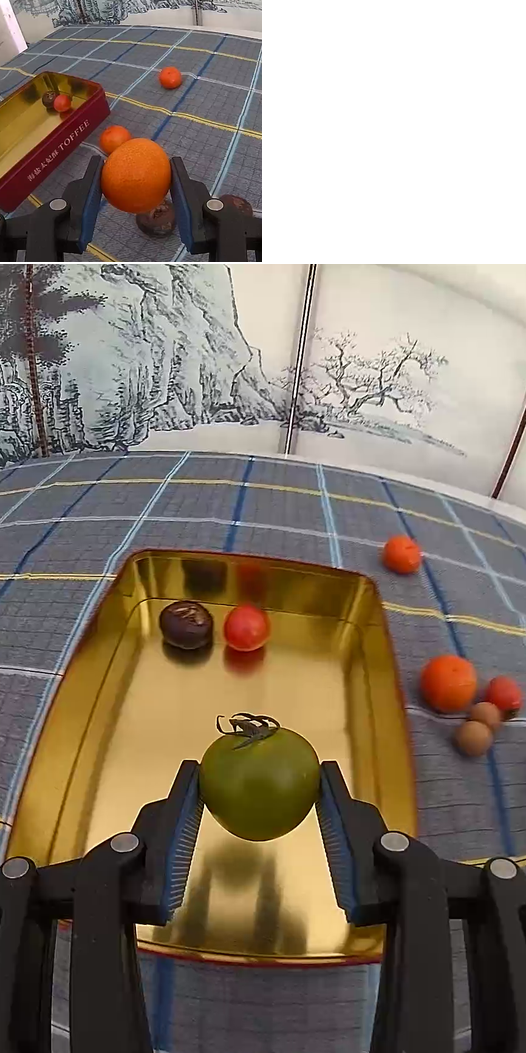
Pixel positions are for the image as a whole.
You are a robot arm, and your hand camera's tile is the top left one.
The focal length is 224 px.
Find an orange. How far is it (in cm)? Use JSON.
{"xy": [135, 174], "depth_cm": 9.9}
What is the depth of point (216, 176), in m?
0.235
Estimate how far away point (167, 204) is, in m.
0.202
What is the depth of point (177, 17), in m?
0.762
